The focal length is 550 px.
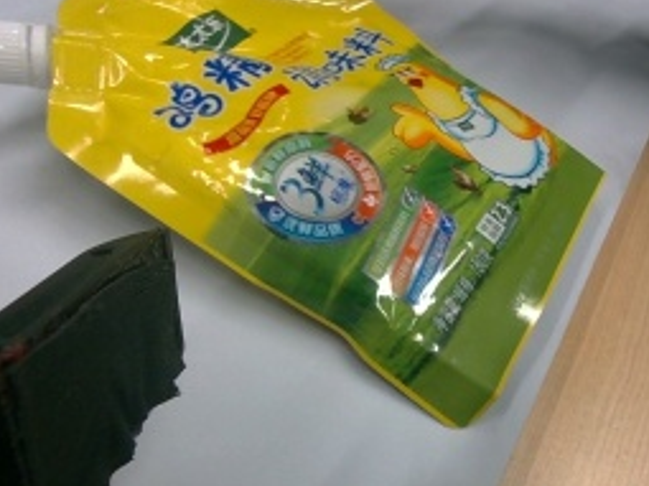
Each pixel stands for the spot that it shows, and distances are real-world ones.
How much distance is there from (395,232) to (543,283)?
0.054 m

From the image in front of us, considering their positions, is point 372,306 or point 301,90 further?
point 301,90

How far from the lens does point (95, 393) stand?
2.78 inches

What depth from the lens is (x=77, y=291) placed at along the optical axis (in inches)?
2.78

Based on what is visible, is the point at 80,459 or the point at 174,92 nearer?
the point at 80,459

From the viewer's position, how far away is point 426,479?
146 mm

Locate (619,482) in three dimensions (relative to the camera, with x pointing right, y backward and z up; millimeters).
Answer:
(94, -166, -76)

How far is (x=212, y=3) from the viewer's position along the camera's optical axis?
223mm

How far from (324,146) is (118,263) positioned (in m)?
0.114

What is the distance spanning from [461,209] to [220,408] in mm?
96

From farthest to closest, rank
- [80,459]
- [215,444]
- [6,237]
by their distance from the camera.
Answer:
[6,237]
[215,444]
[80,459]

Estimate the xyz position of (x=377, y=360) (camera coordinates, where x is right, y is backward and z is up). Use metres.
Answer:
(0.016, -0.164, -0.035)

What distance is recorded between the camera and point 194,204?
0.586 ft

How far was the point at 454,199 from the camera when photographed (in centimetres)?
18.1

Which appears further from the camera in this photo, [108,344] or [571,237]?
[571,237]

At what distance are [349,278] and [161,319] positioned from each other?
3.46 inches

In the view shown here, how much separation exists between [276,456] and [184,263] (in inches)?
2.84

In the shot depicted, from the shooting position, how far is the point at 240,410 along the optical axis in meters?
0.155

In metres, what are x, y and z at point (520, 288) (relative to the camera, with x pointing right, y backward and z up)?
(0.064, -0.175, -0.015)

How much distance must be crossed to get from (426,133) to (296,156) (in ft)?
0.160

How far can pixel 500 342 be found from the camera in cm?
16.4

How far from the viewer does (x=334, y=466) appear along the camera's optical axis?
0.147 metres

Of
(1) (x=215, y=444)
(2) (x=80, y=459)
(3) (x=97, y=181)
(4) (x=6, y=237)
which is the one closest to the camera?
(2) (x=80, y=459)
